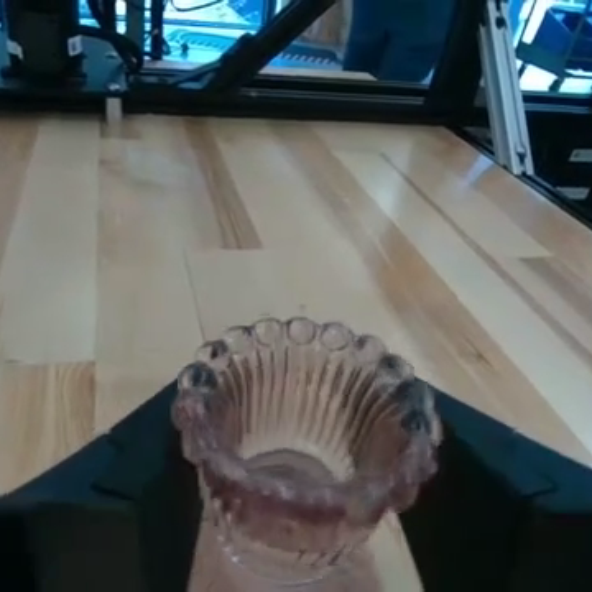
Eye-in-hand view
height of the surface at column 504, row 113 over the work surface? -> 3.8 cm
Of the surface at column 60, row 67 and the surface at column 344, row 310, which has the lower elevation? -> the surface at column 344, row 310
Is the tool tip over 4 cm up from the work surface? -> yes
